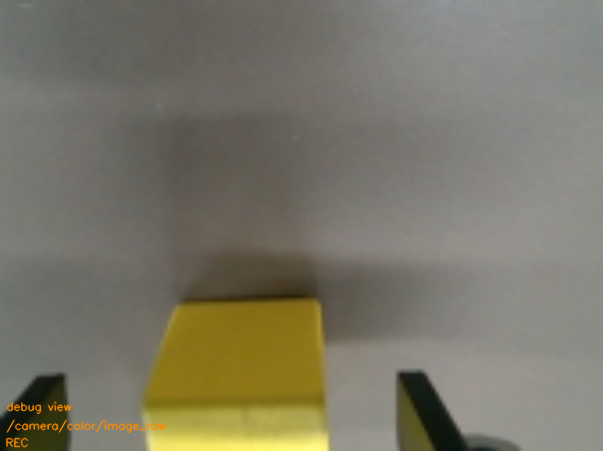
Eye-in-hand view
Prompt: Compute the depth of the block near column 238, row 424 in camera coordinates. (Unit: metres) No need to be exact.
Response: about 0.14 meters

